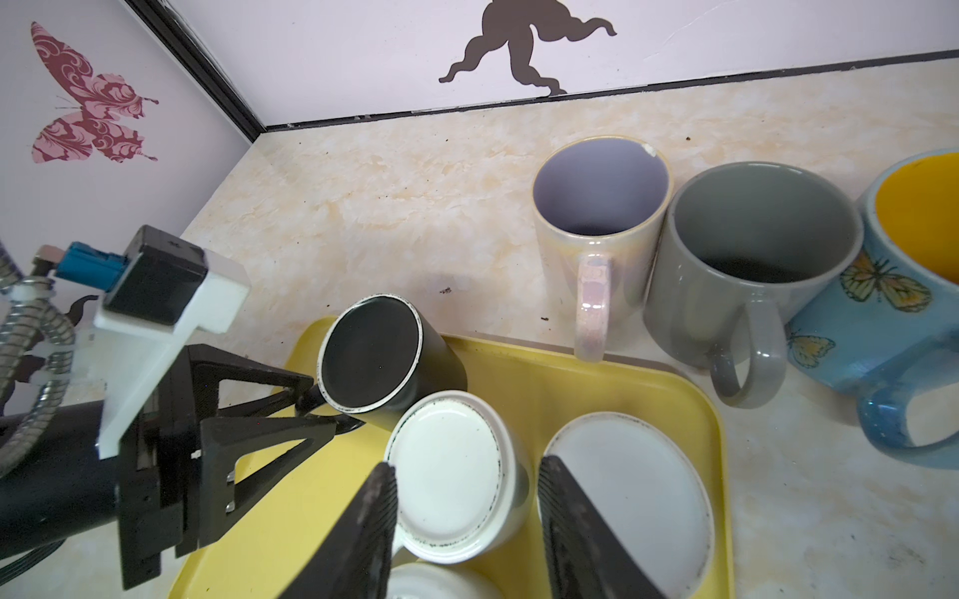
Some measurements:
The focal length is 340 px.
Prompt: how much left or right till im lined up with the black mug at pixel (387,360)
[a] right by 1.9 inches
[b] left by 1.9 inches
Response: [b]

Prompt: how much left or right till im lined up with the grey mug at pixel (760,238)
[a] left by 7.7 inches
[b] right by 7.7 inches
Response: [b]

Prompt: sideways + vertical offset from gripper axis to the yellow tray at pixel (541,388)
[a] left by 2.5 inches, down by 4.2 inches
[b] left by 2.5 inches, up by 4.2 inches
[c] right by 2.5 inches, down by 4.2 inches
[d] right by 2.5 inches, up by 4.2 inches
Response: [c]

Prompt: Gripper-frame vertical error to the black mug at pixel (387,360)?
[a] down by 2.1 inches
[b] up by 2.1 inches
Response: [a]

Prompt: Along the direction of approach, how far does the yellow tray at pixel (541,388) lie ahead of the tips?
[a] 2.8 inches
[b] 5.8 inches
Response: [b]

